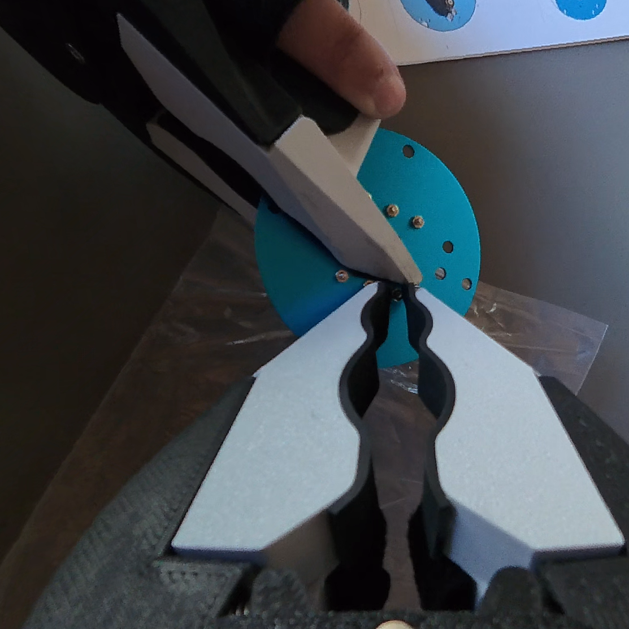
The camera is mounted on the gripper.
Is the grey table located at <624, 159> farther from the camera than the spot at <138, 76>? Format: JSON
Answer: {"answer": true}
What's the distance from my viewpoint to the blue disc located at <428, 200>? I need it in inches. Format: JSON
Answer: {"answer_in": 6.2}
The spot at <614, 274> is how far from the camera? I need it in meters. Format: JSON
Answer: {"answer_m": 0.207}
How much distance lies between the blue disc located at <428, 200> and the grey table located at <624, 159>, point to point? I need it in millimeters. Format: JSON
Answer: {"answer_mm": 144}
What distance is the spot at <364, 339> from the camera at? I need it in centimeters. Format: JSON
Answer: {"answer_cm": 10.6}
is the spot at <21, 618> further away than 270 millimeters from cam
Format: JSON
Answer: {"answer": false}
